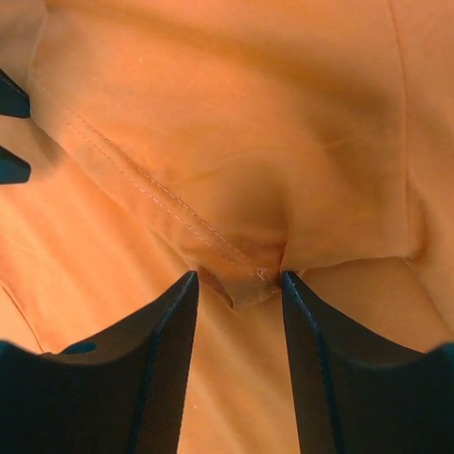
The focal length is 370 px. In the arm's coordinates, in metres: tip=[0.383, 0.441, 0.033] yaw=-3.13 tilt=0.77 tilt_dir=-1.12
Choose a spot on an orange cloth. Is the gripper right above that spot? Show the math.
Orange cloth: at (352, 144)
Going straight down, the gripper lands at: (240, 277)
Gap right in the picture: about 0.041 m
Gap up in the picture: about 0.052 m
Picture right, in the arm's axes = (cos(yaw), sin(yaw)) = (cos(-3.13), sin(-3.13)) = (-1.000, -0.012)
Picture up, in the arm's axes = (-sin(yaw), cos(yaw)) = (0.012, -1.000)
Move = gap right * picture right + gap up * picture up = 0.041 * (-1.000, -0.012) + 0.052 * (0.012, -1.000) = (-0.040, -0.052) m
Target = tip + move = (0.383, 0.441) + (-0.040, -0.052) = (0.343, 0.389) m
Length of the move = sqrt((-0.040)^2 + (-0.052)^2) = 0.066 m
Lined up (within 0.02 m)? 0.066 >= 0.02, so no
